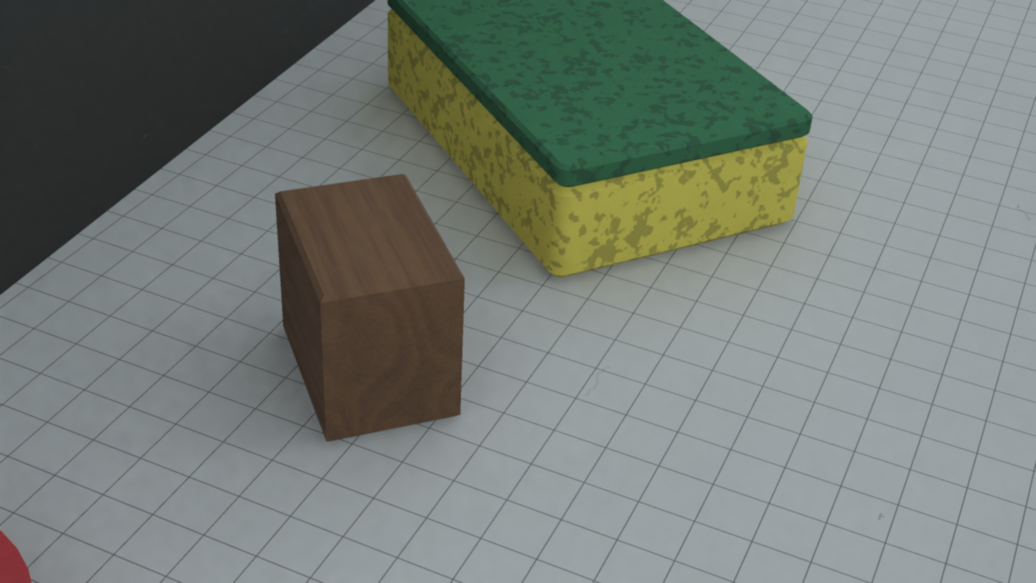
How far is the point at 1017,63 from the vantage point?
0.448 m

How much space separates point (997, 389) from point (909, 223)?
2.70 inches

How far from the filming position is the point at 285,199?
0.290 meters

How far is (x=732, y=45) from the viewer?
44.8 cm

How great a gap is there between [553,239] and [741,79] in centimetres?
7.1

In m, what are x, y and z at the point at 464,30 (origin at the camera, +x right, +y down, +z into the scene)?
(-0.014, -0.070, 0.373)

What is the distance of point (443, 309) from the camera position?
0.274 metres

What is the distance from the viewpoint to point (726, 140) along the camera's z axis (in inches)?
13.13

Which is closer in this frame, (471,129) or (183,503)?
(183,503)

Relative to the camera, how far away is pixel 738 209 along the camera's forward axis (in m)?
0.349

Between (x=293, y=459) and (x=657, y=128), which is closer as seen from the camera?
(x=293, y=459)

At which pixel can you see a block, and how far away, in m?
[370, 305], 0.267 m

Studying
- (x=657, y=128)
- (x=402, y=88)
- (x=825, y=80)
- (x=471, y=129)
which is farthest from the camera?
(x=825, y=80)

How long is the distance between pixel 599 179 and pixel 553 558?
0.099 metres

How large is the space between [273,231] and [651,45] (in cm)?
11.2

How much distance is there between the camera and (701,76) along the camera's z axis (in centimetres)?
35.7

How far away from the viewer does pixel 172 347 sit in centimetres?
30.8

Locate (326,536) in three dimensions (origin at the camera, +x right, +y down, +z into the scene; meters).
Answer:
(-0.036, 0.047, 0.264)
